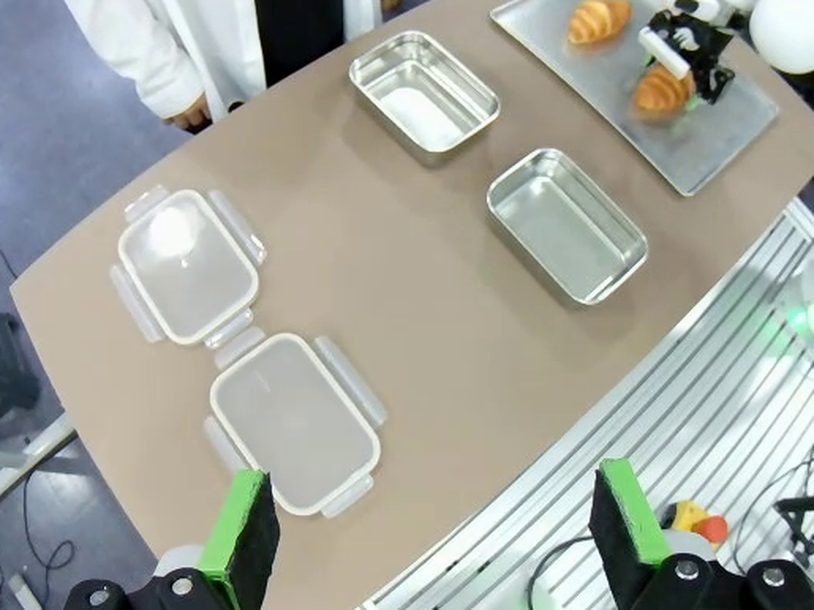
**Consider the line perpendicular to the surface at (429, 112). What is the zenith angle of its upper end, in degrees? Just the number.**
1

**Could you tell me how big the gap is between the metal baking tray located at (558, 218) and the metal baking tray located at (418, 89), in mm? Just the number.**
62

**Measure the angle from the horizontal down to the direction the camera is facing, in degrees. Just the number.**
72

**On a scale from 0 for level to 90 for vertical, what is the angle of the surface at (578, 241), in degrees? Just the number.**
3

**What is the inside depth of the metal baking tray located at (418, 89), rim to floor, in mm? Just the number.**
51

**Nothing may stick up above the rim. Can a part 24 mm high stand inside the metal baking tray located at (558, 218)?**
Yep

